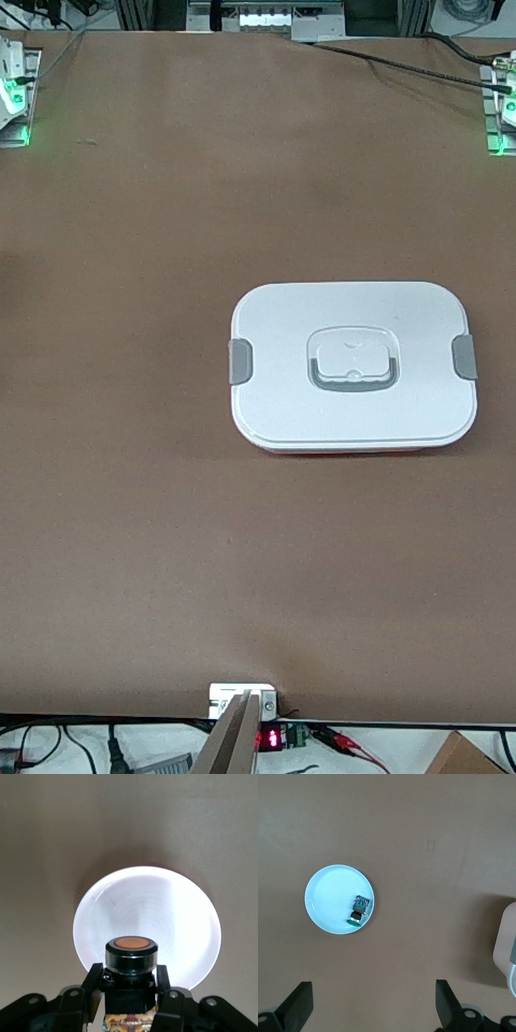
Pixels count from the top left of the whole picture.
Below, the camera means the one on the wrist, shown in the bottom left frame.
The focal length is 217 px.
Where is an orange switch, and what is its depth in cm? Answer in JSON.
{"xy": [131, 959], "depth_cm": 13.8}
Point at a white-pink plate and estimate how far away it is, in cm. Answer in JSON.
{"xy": [150, 903], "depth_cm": 26.0}
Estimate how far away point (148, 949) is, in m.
0.147
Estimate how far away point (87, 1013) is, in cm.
11.9
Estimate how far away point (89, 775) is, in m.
0.230
